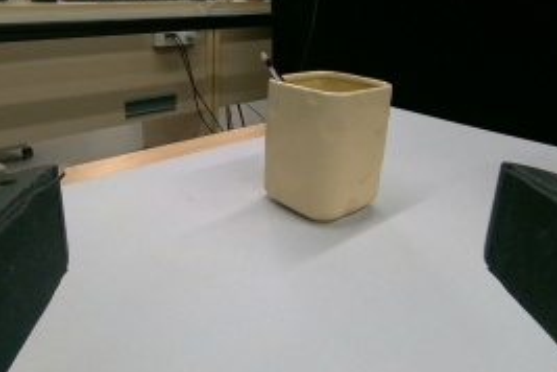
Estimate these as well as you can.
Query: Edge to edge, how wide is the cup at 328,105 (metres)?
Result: 0.096 metres
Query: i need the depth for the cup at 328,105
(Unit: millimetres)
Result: 334 millimetres
